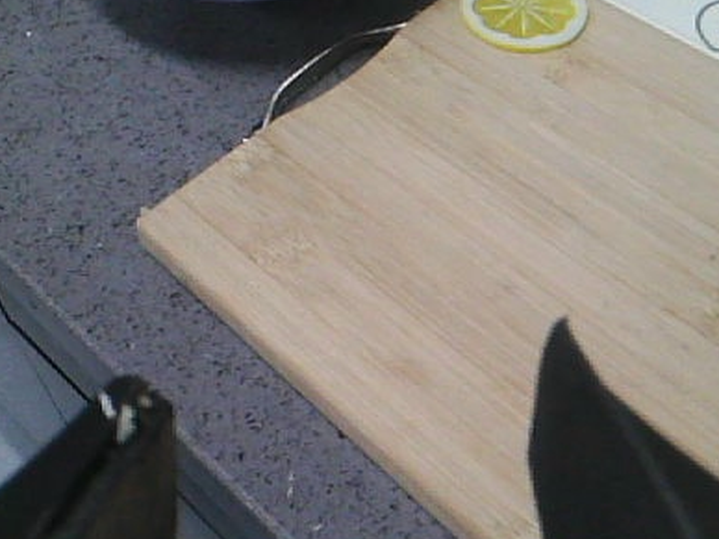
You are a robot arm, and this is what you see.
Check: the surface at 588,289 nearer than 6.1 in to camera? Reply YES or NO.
NO
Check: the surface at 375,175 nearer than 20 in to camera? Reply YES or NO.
YES
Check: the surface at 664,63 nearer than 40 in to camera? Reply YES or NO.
YES
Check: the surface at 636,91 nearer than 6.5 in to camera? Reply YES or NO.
NO
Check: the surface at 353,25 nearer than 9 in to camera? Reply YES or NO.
NO
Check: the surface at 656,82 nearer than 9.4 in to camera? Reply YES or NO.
NO
